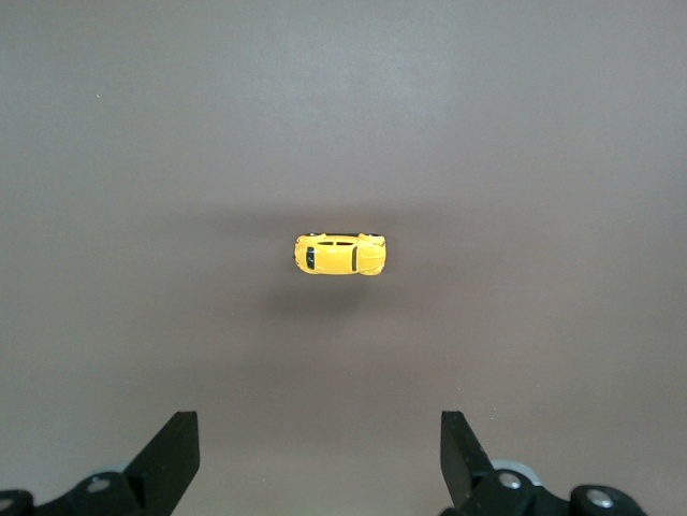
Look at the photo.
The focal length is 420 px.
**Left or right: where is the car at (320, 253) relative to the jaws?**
Left

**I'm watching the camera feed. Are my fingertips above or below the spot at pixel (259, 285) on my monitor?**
Below

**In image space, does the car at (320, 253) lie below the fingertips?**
No

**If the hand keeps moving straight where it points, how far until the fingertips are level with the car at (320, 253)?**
30.5 cm

